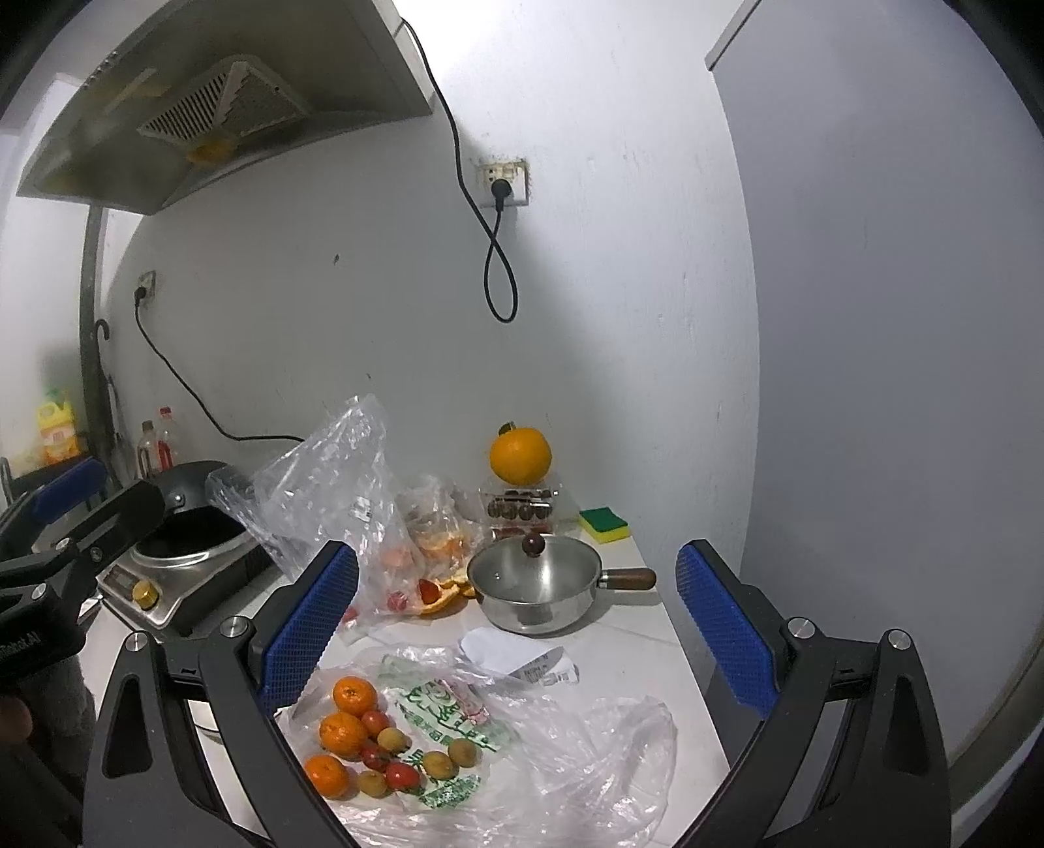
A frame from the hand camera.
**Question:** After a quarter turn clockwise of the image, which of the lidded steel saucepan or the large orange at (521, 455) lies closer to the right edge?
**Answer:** The large orange

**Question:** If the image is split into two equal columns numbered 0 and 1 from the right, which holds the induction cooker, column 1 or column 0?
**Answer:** Column 1

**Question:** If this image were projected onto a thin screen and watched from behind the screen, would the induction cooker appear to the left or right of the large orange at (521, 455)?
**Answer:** Right

